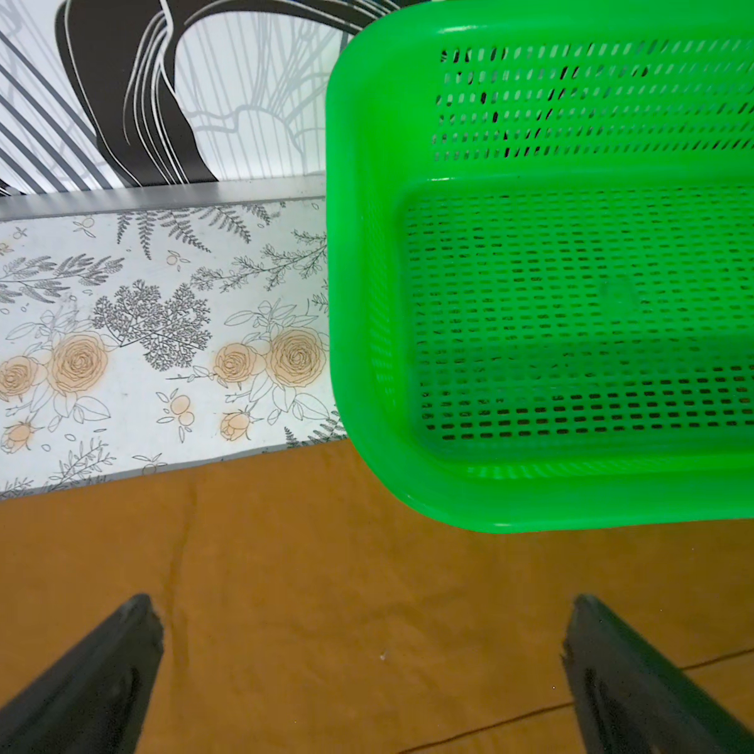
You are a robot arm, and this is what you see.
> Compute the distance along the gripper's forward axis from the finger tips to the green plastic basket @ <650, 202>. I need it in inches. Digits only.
10.6
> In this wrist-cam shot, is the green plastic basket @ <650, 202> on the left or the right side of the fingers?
right
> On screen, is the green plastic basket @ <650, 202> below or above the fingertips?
above
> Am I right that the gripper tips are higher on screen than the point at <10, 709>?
yes
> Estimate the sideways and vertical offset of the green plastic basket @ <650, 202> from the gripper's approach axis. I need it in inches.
right by 8.3 and up by 2.2
